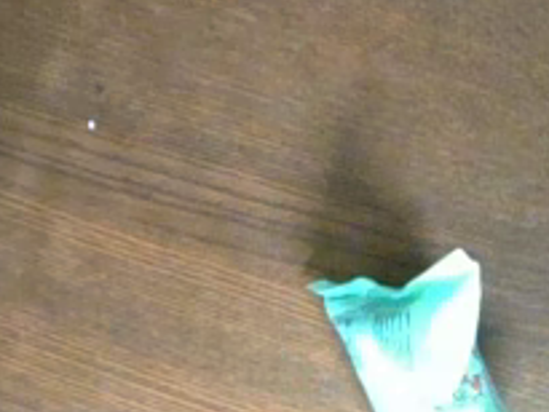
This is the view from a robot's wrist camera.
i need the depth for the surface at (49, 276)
It's about 36.2 cm away.
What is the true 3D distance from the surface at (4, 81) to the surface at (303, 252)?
Close to 14.4 cm.
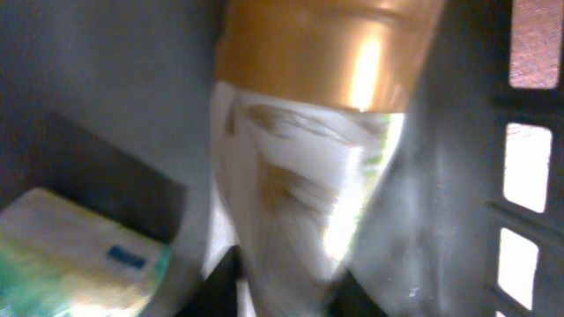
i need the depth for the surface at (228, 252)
It's about 8.6 cm away.
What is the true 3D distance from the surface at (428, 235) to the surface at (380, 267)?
Close to 3.1 cm.
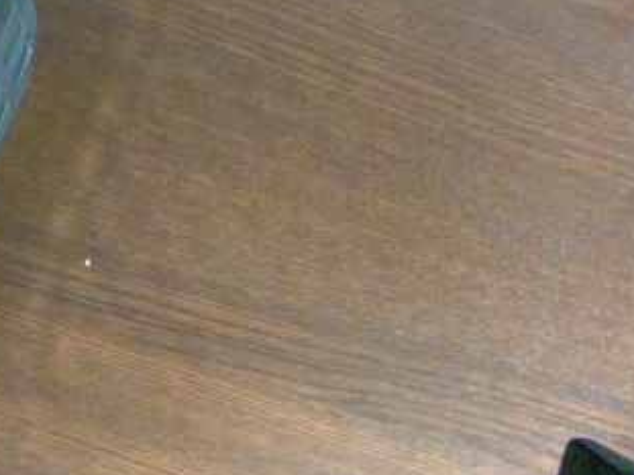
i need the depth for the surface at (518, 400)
It's about 38.3 cm away.
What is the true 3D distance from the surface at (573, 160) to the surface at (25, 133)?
Close to 31.8 cm.
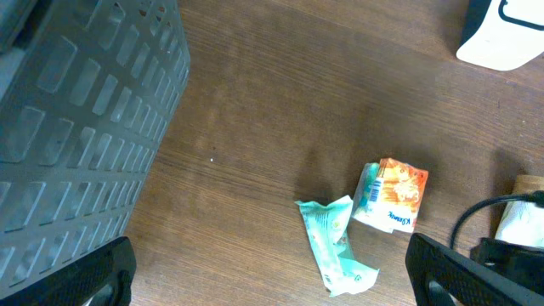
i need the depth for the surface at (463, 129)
It's about 39.0 cm away.
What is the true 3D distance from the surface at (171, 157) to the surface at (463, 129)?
Close to 40.8 cm.
